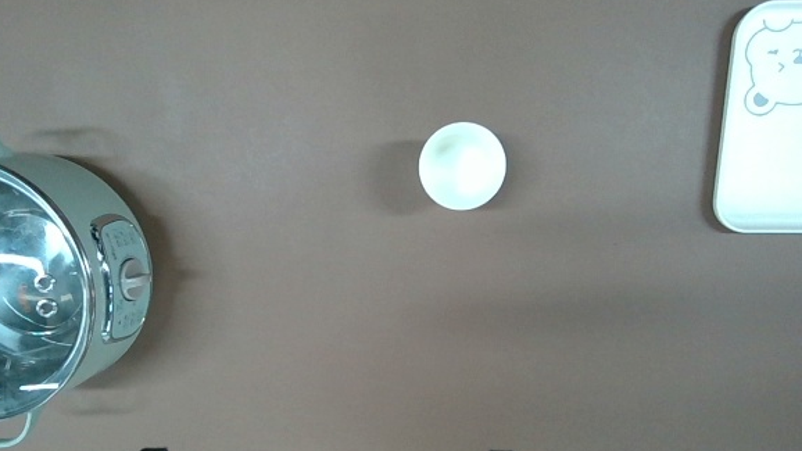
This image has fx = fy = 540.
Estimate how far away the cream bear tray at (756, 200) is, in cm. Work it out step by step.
Actual size ≈ 21.8 cm
Edges: (758, 6), (758, 232)
Size in the image = 232 - 6 = 226 px
Distance from the camera = focal length · actual size / size in the image = 540 · 21.8 / 226 = 52.1 cm
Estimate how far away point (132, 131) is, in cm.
57.1
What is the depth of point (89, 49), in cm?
55.8
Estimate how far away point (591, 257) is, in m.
0.569
